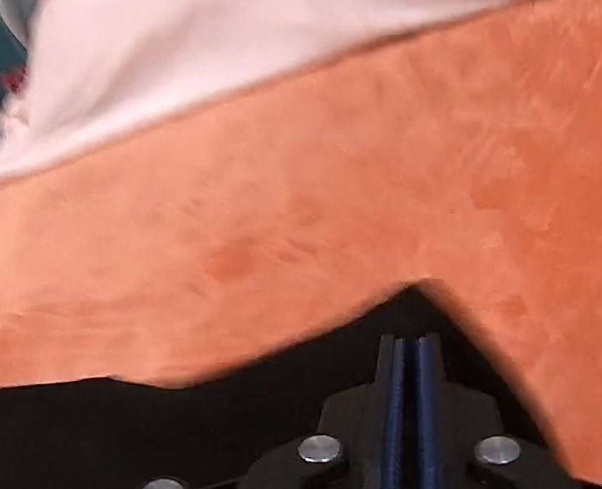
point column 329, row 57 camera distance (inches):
30.7
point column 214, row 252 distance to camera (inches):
19.6
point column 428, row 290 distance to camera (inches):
14.5
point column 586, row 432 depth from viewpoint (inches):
9.5
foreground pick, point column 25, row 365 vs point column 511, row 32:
point column 25, row 365
